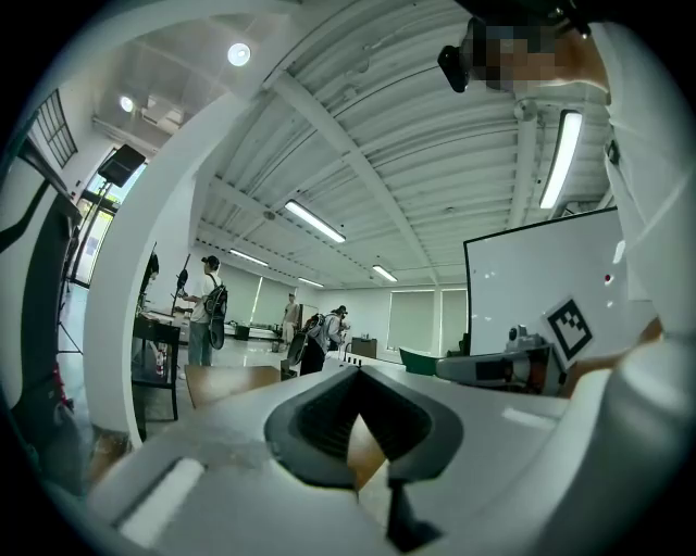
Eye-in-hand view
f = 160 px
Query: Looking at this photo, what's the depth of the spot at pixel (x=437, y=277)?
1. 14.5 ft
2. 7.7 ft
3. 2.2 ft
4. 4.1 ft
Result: 1
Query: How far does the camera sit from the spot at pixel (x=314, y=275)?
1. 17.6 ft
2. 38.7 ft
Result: 1
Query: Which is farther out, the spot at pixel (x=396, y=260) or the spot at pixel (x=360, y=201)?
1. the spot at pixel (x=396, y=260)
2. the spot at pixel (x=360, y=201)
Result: 1
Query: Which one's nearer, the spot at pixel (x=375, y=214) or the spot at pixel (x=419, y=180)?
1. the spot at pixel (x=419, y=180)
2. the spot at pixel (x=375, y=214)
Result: 1
